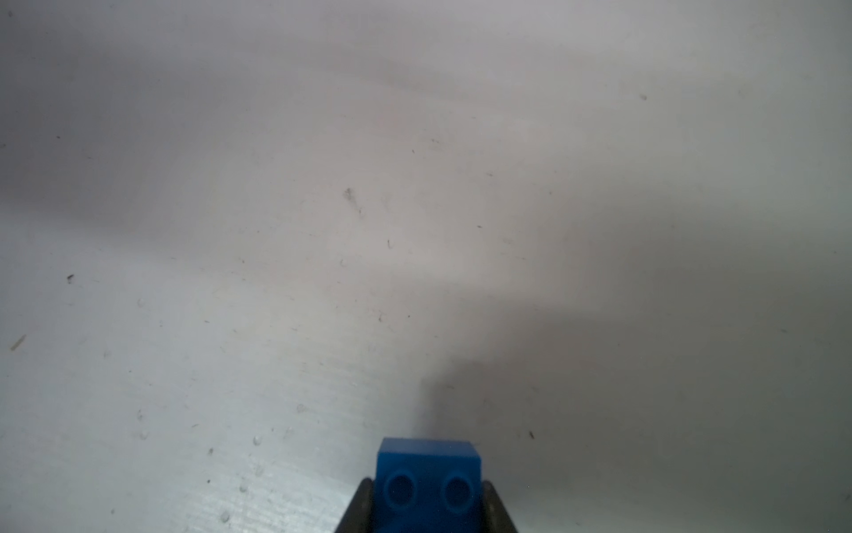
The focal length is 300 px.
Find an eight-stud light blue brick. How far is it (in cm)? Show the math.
Pixel: (427, 487)
Opposite edges: (373, 485), (480, 485)
Apparent size = 480 - 373 = 107 px
Actual size ~ 3.0 cm
Depth = focal length * actual size / apparent size = 300 * 3.0 / 107 = 8.4 cm
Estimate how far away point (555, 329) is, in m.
0.14
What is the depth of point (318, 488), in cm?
13.1
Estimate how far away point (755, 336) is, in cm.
14.3
